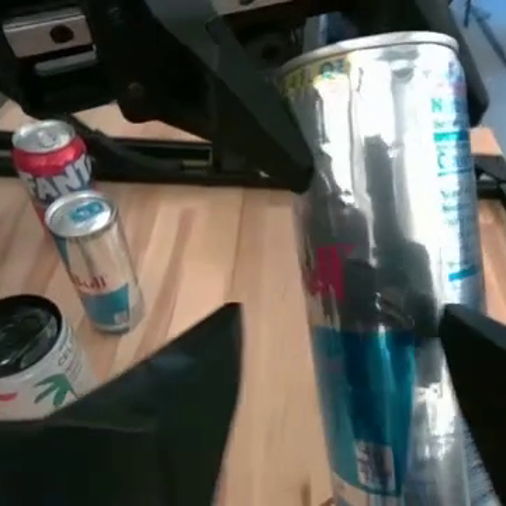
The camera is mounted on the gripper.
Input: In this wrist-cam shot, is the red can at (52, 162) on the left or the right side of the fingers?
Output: The lateral correction needed for the red can at (52, 162) is to the left.
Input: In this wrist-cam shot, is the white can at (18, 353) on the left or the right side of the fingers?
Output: The lateral correction needed for the white can at (18, 353) is to the left.
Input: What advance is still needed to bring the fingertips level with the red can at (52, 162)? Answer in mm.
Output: Along the tool axis, the red can at (52, 162) sits beyond the tool tip by 340mm.
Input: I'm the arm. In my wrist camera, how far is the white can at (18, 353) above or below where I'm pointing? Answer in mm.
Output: The vertical component of the white can at (18, 353)'s offset from the gripper axis, in the wrist image, is 83mm down.
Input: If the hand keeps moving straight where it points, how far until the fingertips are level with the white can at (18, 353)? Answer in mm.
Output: The forward distance from the fingertips along the gripper's axis to the white can at (18, 353) is 114mm.
